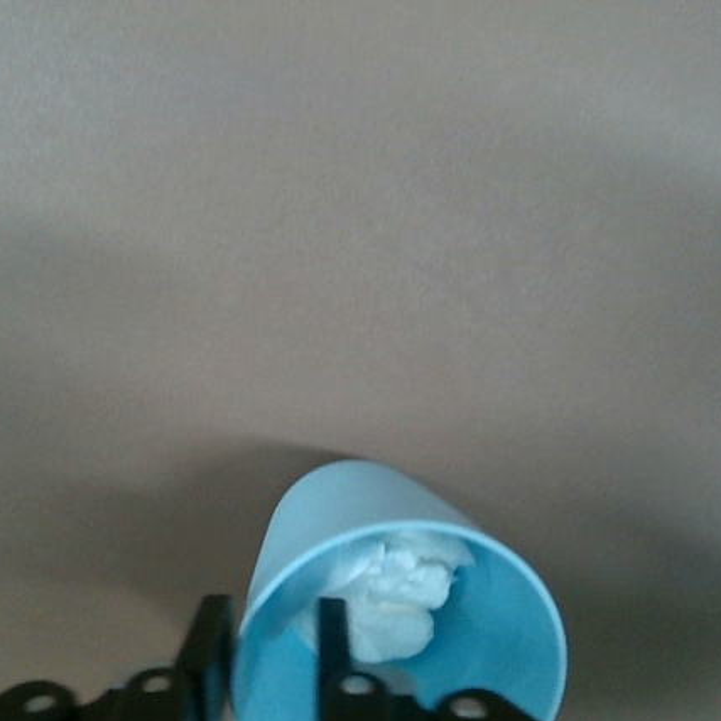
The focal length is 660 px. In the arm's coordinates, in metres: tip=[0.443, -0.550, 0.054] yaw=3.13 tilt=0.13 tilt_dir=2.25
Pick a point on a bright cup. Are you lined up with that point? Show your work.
Bright cup: at (498, 640)
Going straight down, the gripper lands at: (272, 646)
Error right in the picture ≈ 0.060 m
Error up in the picture ≈ -0.001 m
Picture right, in the arm's axes = (cos(yaw), sin(yaw)) = (cos(3.13), sin(3.13)) = (-1.000, 0.012)
Picture up, in the arm's axes = (-sin(yaw), cos(yaw)) = (-0.012, -1.000)
Move = error right × picture right + error up × picture up = 0.060 × (-1.000, 0.012) + (-0.001) × (-0.012, -1.000) = (-0.060, 0.002) m
New position = tip + move = (0.443, -0.550) + (-0.060, 0.002) = (0.383, -0.548) m
Distance to move = √((-0.060)² + 0.002²) = 0.060 m
Lined up (within 0.02 m)? 0.060 ≥ 0.02, so no
